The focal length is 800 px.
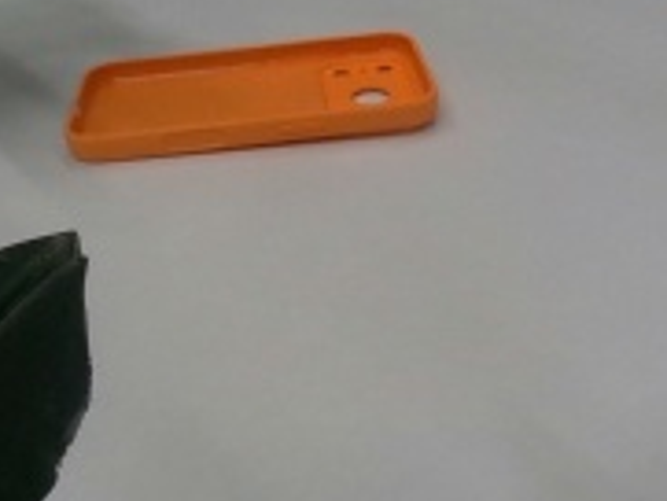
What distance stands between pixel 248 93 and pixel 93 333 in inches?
6.11

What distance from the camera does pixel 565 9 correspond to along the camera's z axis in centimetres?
42.9

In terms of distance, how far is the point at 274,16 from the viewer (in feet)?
1.44

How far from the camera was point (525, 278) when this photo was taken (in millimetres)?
252

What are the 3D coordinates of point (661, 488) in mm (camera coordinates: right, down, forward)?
(77, 56, 189)

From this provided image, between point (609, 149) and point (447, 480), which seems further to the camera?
point (609, 149)

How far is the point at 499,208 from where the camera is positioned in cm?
28.3

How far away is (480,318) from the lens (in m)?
0.24

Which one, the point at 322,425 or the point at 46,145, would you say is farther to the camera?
the point at 46,145

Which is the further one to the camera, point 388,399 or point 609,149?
point 609,149

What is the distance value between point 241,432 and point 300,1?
310 millimetres

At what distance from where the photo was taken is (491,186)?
295 millimetres

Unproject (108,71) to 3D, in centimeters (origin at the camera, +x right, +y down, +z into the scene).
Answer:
(-10.6, -8.4, 37.5)

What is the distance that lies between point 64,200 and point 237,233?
0.239 ft

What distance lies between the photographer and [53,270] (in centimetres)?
8.4

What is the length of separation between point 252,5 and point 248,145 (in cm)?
16.2

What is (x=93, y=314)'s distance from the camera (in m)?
0.25
